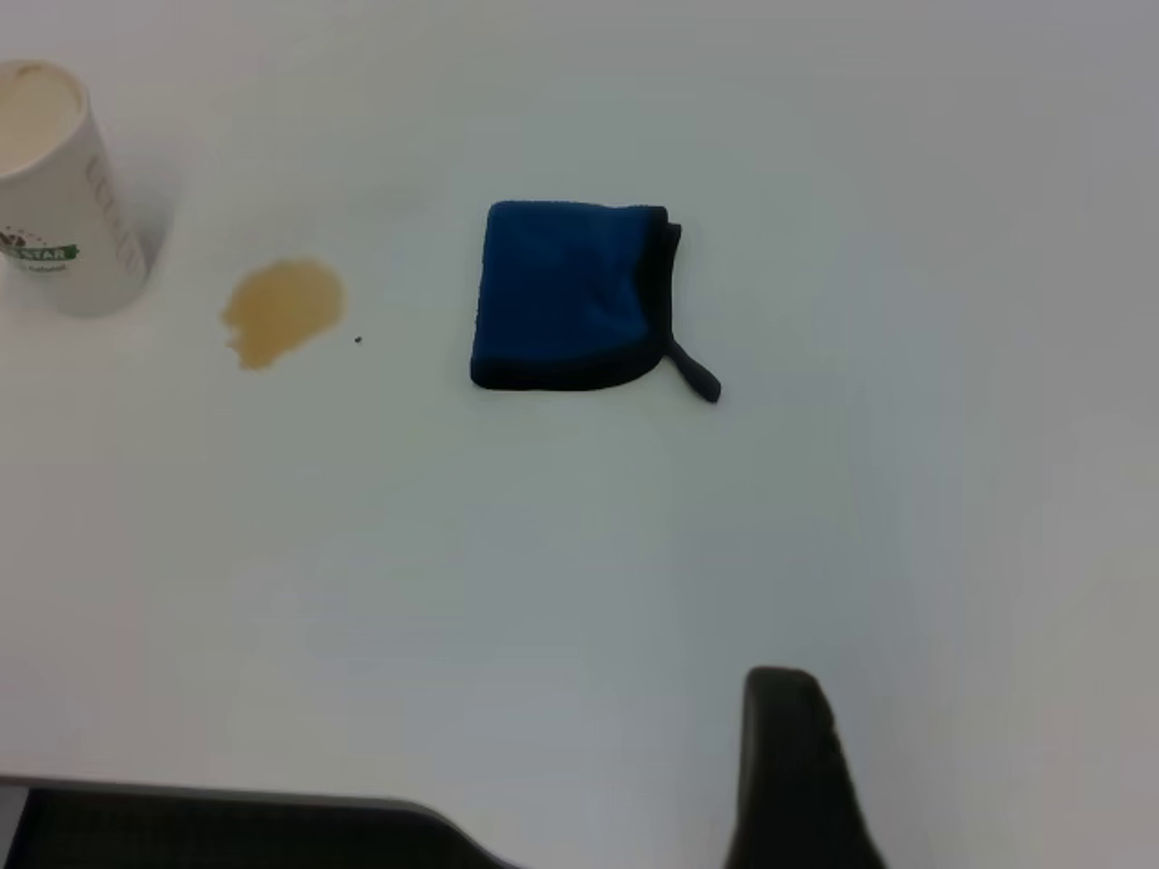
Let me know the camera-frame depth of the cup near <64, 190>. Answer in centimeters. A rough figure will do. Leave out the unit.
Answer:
53
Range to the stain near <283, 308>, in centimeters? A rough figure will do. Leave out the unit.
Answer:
61
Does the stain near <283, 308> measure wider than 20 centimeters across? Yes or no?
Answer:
No.
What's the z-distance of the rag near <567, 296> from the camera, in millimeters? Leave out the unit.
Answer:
596
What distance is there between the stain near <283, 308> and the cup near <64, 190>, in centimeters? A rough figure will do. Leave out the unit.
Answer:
12
